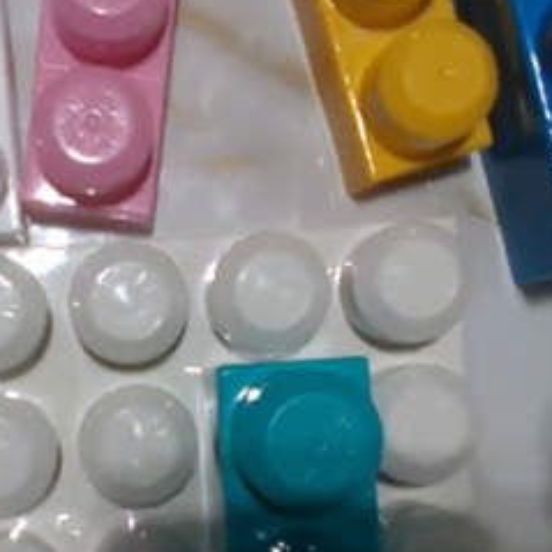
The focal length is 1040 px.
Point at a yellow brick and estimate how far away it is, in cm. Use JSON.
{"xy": [379, 31], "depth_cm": 24.6}
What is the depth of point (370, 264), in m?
0.23
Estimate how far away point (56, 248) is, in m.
0.24
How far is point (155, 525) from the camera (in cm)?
23.8
